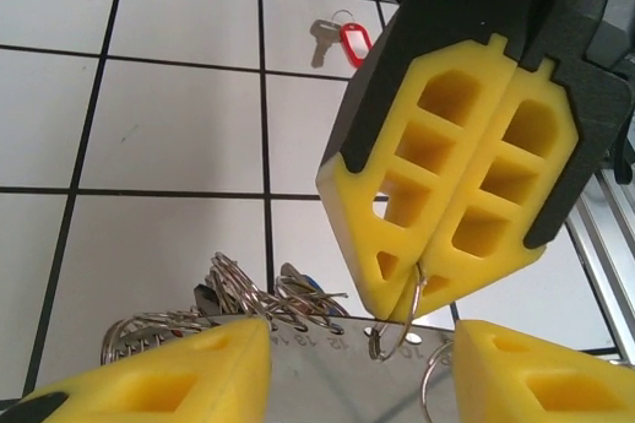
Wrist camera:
Does the TCP fall short of the key near x=324, y=31 after 200mm along its heading? Yes or no?
Yes.
How should I move, left or right, to get my gripper in line with the key near x=324, y=31?
Left.
lateral offset of the red tag from the gripper fingers? (Unit: millimeters) Roughly is fine.
3mm to the left.
would 190mm of forward travel leave the gripper short of the red tag
Yes or no?
Yes.
